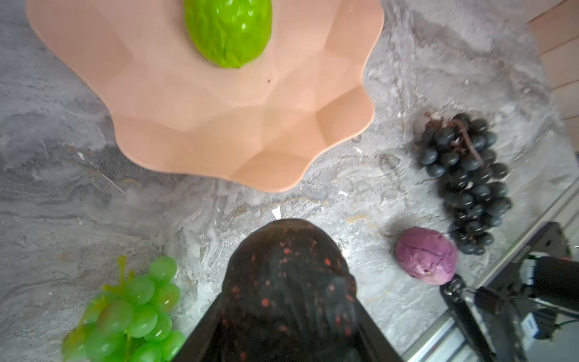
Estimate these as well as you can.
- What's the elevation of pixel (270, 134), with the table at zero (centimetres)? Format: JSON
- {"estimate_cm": 2.4}
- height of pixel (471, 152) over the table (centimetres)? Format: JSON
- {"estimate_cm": 5.6}
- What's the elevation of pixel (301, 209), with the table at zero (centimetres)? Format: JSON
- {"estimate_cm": 0.0}
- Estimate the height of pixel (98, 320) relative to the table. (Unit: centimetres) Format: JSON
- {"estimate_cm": 6.1}
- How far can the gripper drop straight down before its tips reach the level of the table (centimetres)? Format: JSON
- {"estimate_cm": 12.3}
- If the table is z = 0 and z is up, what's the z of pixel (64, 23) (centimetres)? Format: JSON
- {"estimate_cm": 5.8}
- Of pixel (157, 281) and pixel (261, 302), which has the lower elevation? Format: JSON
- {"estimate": "pixel (157, 281)"}
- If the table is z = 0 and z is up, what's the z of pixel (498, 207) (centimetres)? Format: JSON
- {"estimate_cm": 5.2}
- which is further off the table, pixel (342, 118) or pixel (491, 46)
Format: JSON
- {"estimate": "pixel (342, 118)"}
